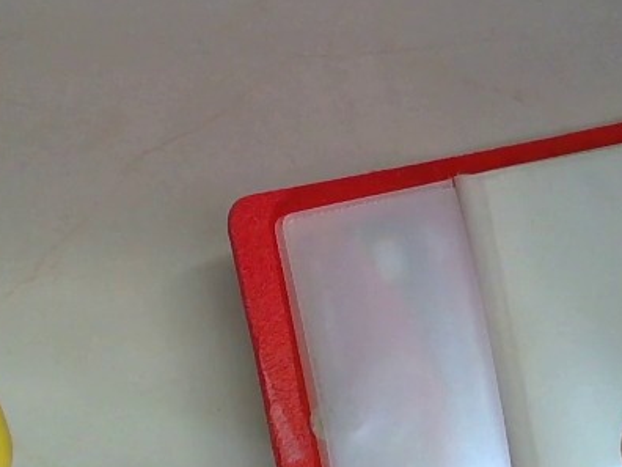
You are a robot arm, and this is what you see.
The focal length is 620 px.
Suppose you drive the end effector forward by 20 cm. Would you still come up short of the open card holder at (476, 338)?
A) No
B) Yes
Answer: A) No
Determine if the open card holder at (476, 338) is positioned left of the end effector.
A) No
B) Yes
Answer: A) No
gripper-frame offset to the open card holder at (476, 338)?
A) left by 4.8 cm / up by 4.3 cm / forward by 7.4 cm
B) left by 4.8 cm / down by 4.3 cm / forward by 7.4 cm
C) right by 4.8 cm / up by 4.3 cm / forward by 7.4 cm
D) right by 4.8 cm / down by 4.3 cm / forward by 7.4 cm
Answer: D) right by 4.8 cm / down by 4.3 cm / forward by 7.4 cm
